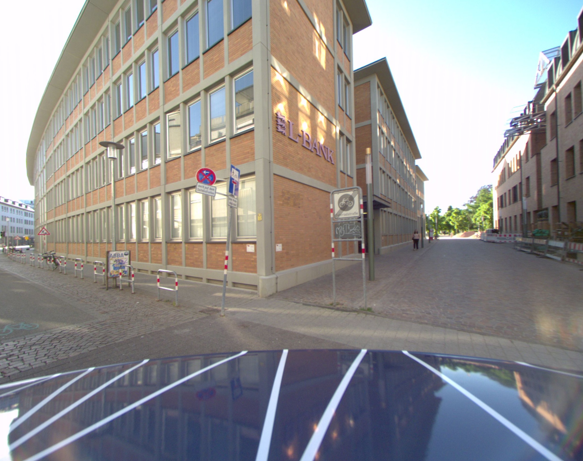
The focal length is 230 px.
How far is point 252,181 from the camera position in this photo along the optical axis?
6.73 metres

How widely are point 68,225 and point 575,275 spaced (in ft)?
96.5

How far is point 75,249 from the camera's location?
1650cm

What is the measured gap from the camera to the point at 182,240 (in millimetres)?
8397

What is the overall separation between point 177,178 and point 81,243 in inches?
499

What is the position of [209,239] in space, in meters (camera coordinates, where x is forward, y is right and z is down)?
(7.73, -2.76, 0.30)

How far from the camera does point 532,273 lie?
366 inches

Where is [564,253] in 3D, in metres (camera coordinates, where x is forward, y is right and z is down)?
(12.23, 13.94, 1.20)

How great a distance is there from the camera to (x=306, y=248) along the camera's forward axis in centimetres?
830

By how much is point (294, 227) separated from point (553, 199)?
80.1ft

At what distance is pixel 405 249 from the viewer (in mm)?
22254

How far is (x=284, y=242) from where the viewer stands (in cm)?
718

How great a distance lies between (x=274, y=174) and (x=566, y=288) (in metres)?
9.02

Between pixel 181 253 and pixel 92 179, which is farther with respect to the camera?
pixel 92 179

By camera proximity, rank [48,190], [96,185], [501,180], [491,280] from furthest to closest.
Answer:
[501,180] → [48,190] → [96,185] → [491,280]

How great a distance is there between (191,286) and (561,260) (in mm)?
17552

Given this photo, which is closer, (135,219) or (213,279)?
(213,279)

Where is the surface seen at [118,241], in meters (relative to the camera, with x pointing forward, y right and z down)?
(11.92, -9.10, 0.59)

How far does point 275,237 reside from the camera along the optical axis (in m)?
6.76

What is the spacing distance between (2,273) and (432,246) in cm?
3412

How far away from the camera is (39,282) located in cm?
940

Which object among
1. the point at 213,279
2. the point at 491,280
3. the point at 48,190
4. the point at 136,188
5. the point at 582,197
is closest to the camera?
the point at 213,279

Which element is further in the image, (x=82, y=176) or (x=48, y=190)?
(x=48, y=190)
